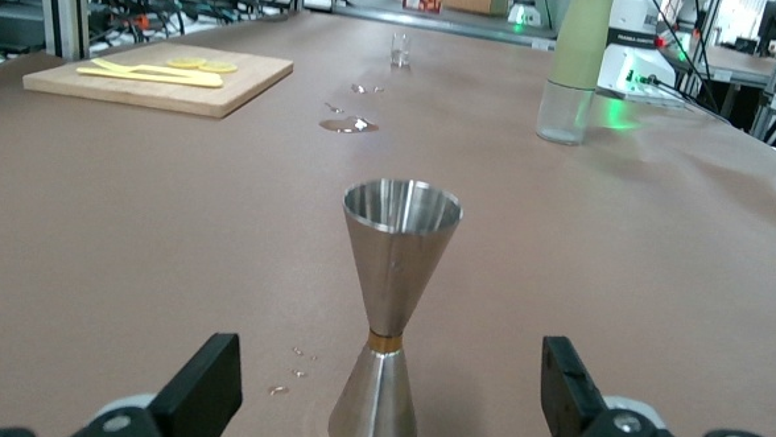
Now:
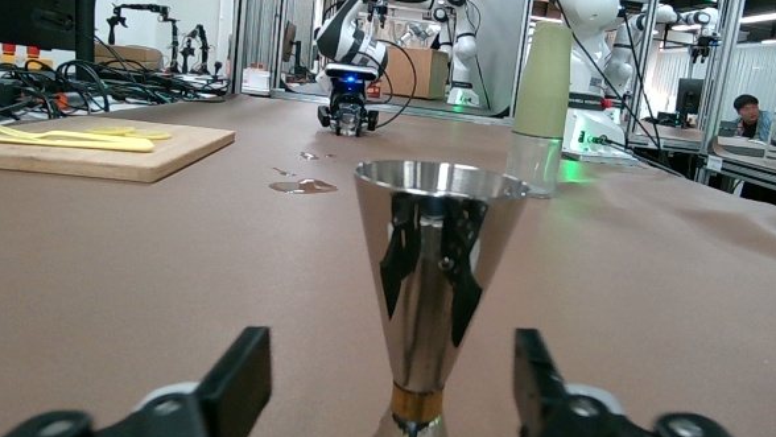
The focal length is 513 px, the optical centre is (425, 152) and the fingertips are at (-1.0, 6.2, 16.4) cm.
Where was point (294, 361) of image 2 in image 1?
[322, 290]
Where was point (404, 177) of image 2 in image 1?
[381, 204]
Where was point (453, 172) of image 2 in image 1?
[413, 200]
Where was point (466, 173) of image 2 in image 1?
[422, 201]
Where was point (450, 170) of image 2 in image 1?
[411, 199]
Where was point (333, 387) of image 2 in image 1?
[347, 312]
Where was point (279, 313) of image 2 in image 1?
[314, 250]
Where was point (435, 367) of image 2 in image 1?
[396, 322]
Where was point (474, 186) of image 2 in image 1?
[425, 215]
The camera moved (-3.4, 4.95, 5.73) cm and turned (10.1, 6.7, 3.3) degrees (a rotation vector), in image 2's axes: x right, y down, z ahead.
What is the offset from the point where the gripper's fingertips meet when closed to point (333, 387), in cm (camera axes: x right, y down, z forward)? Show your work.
In image 1: (347, 312)
Lens distortion: small
With the camera's turn undone = (347, 312) rotated by (-10.1, -6.7, -3.3) degrees = (289, 431)
Shift in x = 289 - 333 = -44 px
Pixels from centre = 289 - 425 = -136 px
Depth = (focal length * move right - pixels from centre * move ahead) / shift = (513 * (-3.4) - (-136) * 5.73) / (-44) = (-1744.2 - (-779.28)) / (-44) = -964.92 / (-44) = 21.9 cm
Right of the camera = (x - centre x) * depth / focal length = (333 - 425) * 21.9 / 513 = -3.9 cm
Down from the camera = (y - centre y) * depth / focal length = (387 - 152) * 21.9 / 513 = 10.0 cm
Offset = (right, down, depth) - fingertips = (-3.9, 10.0, 21.9) - (-1.0, 6.2, 16.4) = (-2.9, 3.8, 5.5) cm
Between the fingers? no
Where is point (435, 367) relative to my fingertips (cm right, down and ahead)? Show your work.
In image 1: (396, 322)
Lens distortion: small
With the camera's turn undone = (396, 322) rotated by (-10.1, -6.7, -3.3) degrees = (344, 436)
Shift in x = 344 - 435 = -91 px
Pixels from centre = 344 - 425 = -81 px
Depth = (focal length * move right - pixels from centre * move ahead) / shift = (513 * (-3.4) - (-81) * 5.73) / (-91) = (-1744.2 - (-464.13)) / (-91) = -1280.07 / (-91) = 14.1 cm
Right of the camera = (x - centre x) * depth / focal length = (435 - 425) * 14.1 / 513 = 0.3 cm
Down from the camera = (y - centre y) * depth / focal length = (367 - 152) * 14.1 / 513 = 5.9 cm
Offset = (right, down, depth) - fingertips = (0.3, 5.9, 14.1) - (-1.0, 6.2, 16.4) = (1.3, -0.3, -2.3) cm
Between the fingers? yes
